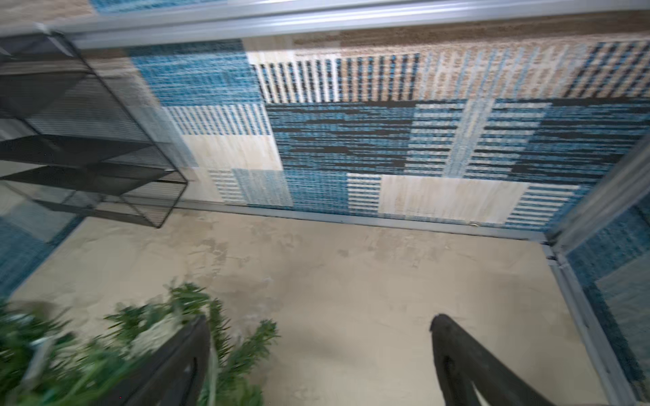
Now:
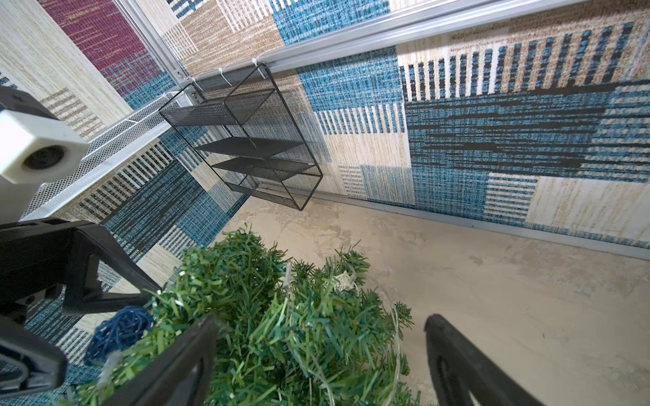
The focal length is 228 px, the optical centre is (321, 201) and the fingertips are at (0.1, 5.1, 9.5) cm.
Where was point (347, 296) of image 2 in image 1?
[135, 365]
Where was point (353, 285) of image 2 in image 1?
[178, 330]
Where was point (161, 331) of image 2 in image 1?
out of view
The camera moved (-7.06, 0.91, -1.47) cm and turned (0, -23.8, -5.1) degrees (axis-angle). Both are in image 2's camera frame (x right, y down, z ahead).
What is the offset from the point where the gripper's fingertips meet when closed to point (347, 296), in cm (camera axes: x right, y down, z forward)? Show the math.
Same point in image 1: (135, 365)
Lens distortion: small
Corrected for the turn = (135, 365) rotated by (0, 23.8, 5.1) degrees = (248, 321)
Shift in x = 248 - 347 = -99 px
Pixels from centre = 248 - 321 = -73 px
Depth = (focal length * move right - pixels from centre * move ahead) / shift = (228 * (-7.06) - (-73) * (-1.47)) / (-99) = (-1609.68 - 107.31) / (-99) = -1716.99 / (-99) = 17.3 cm
Right of the camera ~ 2.0 cm
Down from the camera ~ 6.8 cm
Offset = (right, down, depth) - fingertips = (2.0, 6.8, 17.3) - (0.1, 5.1, 9.5) = (1.9, 1.7, 7.8) cm
Between the fingers? no
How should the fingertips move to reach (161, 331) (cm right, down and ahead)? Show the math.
Same point in image 1: out of view, so can't triangulate
Depth by eye ~ 12.9 cm
Right of the camera ~ -9.0 cm
Down from the camera ~ 6.9 cm
Offset = (right, down, depth) - fingertips = (-9.0, 6.9, 12.9) - (0.1, 5.1, 9.5) = (-9.1, 1.8, 3.4) cm
Between the fingers? no
